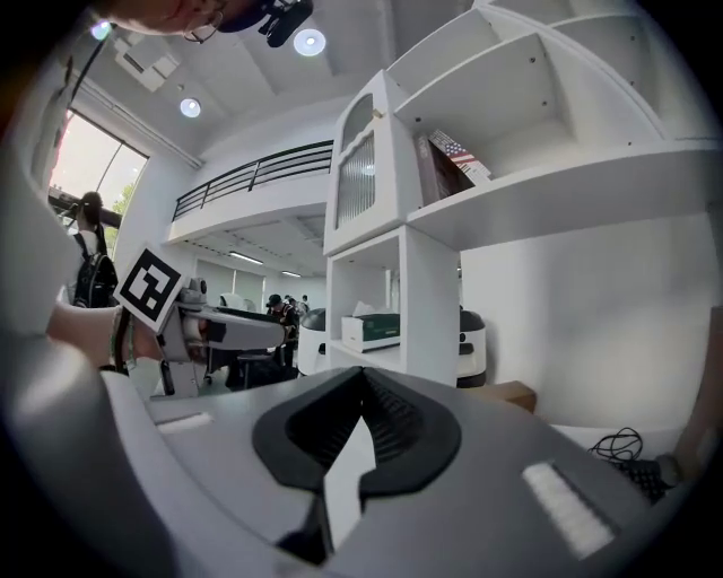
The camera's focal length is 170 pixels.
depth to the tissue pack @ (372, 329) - 14.1 inches
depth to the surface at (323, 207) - 83.7 inches
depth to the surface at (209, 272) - 157.4 inches
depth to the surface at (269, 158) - 94.9 inches
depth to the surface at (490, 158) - 13.5 inches
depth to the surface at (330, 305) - 18.9 inches
